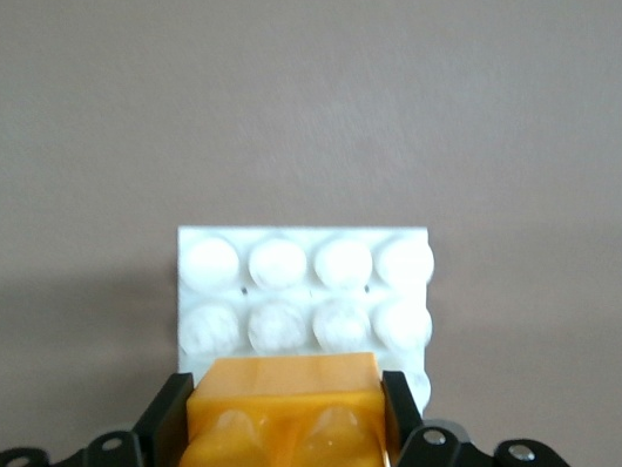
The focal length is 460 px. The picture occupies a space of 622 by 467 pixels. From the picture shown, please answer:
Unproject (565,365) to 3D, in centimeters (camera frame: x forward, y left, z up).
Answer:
(26.2, -14.7, -7.7)

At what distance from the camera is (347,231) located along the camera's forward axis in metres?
0.234

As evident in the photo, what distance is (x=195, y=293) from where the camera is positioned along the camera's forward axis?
218 mm

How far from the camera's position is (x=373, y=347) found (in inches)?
8.89

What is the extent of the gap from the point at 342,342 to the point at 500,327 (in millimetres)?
97

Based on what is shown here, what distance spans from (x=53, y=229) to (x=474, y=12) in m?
0.245

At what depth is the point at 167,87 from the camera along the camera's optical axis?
0.730 feet

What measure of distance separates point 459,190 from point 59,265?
0.209 metres

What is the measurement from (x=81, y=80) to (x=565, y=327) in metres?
0.291

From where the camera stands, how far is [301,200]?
0.235 meters

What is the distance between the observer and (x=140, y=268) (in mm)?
227

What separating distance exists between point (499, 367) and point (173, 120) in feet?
0.727

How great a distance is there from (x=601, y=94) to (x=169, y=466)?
0.924 feet

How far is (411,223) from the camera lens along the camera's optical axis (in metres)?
0.244

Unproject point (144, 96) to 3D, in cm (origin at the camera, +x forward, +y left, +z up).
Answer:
(22.2, 8.1, 6.7)

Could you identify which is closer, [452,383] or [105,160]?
[105,160]

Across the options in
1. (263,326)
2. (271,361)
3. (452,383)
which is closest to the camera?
(271,361)

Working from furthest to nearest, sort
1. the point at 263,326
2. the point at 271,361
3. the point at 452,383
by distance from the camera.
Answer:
the point at 452,383, the point at 263,326, the point at 271,361

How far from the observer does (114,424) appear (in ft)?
0.758

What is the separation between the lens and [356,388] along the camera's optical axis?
143 mm

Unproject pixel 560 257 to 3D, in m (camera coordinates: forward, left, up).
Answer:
(0.257, -0.143, -0.014)

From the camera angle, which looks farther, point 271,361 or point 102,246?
point 102,246

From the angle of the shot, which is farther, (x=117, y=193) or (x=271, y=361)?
(x=117, y=193)
